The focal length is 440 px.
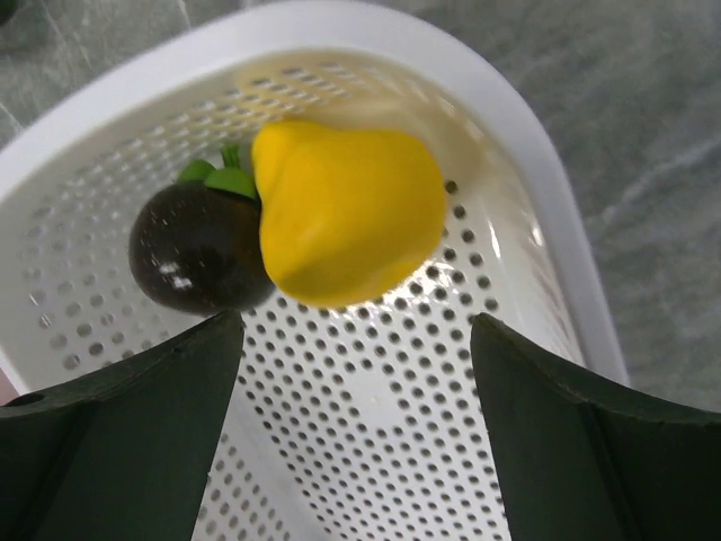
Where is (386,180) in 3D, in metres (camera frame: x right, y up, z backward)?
(0.006, 0.028, -0.143)

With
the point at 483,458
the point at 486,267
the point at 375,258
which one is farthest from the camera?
the point at 483,458

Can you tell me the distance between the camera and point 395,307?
0.738 feet

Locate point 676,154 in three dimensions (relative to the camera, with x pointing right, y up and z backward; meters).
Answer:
(0.121, 0.045, -0.172)

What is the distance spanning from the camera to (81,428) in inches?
2.66

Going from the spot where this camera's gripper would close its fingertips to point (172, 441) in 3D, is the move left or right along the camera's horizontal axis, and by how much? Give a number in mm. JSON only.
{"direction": "left", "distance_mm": 39}

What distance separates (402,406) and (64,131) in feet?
0.655

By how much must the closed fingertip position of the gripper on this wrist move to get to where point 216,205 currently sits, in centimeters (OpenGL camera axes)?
(-5.4, 4.3, -2.3)

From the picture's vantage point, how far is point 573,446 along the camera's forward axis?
7.2 centimetres

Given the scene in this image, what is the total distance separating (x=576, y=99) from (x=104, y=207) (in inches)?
8.39

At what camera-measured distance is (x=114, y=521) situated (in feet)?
0.258

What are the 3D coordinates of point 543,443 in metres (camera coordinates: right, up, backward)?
(0.033, -0.034, -0.085)

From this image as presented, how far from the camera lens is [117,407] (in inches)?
3.04

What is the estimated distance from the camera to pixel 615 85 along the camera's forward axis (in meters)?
0.169

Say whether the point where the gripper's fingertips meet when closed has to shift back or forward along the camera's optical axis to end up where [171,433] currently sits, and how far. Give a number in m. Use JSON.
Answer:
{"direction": "back", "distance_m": 0.052}

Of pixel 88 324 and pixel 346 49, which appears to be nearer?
pixel 346 49

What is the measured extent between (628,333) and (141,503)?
20.4 centimetres

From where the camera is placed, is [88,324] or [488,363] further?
[88,324]

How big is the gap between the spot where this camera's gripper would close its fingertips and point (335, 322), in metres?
0.090

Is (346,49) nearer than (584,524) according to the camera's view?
No

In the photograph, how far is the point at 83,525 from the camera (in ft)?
0.237

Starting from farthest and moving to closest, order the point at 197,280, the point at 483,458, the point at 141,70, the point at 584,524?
the point at 483,458, the point at 197,280, the point at 141,70, the point at 584,524

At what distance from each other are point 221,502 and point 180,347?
206mm

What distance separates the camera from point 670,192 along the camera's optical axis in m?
0.178

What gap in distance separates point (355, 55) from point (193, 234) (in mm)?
96

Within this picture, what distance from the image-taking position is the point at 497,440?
115 millimetres

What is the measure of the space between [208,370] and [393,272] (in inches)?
2.75
